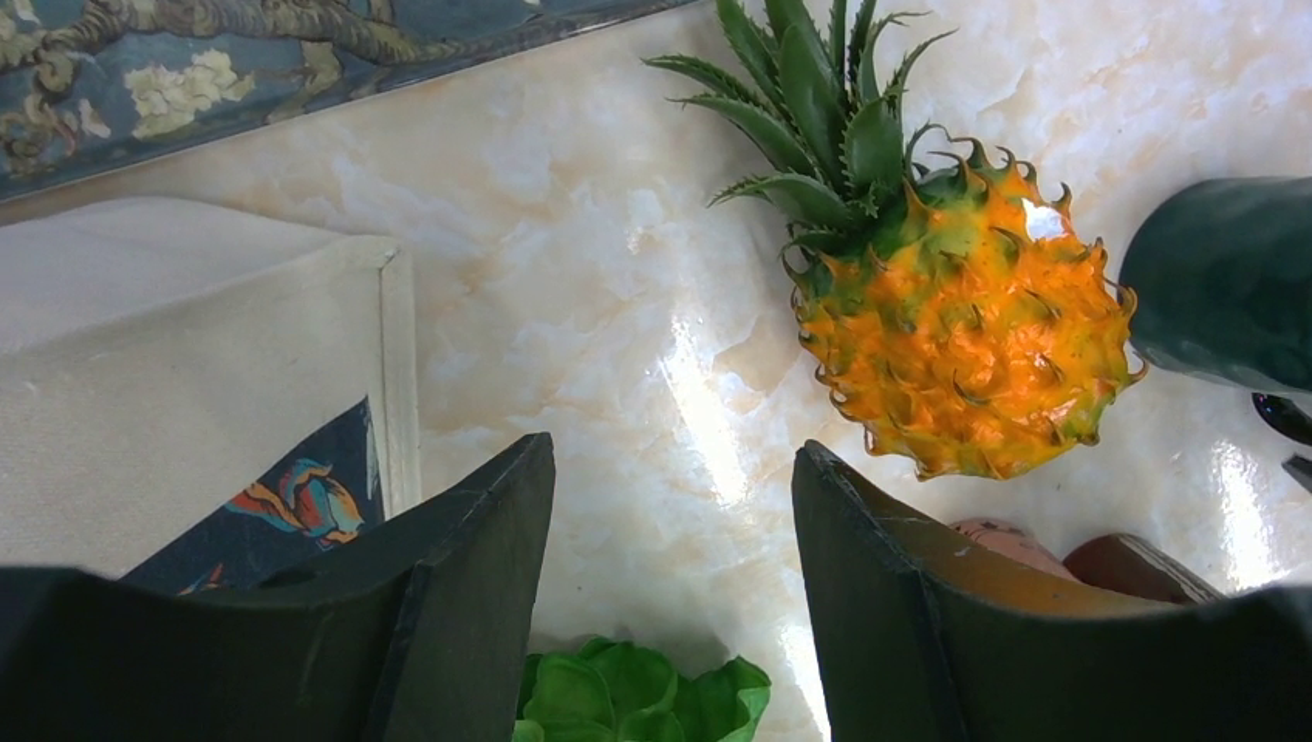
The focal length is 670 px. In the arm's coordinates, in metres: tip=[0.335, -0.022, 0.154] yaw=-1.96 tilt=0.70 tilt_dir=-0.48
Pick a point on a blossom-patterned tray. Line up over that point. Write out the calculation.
Blossom-patterned tray: pixel (138, 78)
Spot straight below the gripper: (640, 359)
Offset right in the picture ≈ -0.179 m
Offset up in the picture ≈ 0.105 m
Picture right, in the arm's axes = (cos(yaw), sin(yaw)) = (cos(-1.96), sin(-1.96)) = (-0.379, -0.925)
Picture up, in the arm's axes = (-sin(yaw), cos(yaw)) = (0.925, -0.379)
Move = offset right × picture right + offset up × picture up = -0.179 × (-0.379, -0.925) + 0.105 × (0.925, -0.379) = (0.165, 0.126) m
Target = tip + move = (0.335, -0.022) + (0.165, 0.126) = (0.500, 0.104) m
Length of the move = √(0.165² + 0.126²) = 0.208 m
Lined up already (within 0.02 m)? 0.208 ≥ 0.02, so no
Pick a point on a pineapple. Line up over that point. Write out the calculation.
Pineapple: pixel (963, 323)
Spot straight below the gripper: (640, 359)
Offset right in the picture ≈ 0.090 m
Offset up in the picture ≈ 0.025 m
Picture right, in the arm's axes = (cos(yaw), sin(yaw)) = (cos(-1.96), sin(-1.96)) = (-0.379, -0.925)
Picture up, in the arm's axes = (-sin(yaw), cos(yaw)) = (0.925, -0.379)
Move = offset right × picture right + offset up × picture up = 0.090 × (-0.379, -0.925) + 0.025 × (0.925, -0.379) = (-0.011, -0.093) m
Target = tip + move = (0.335, -0.022) + (-0.011, -0.093) = (0.324, -0.115) m
Length of the move = √((-0.011)² + (-0.093)²) = 0.094 m
Lined up already (within 0.02 m)? 0.094 ≥ 0.02, so no
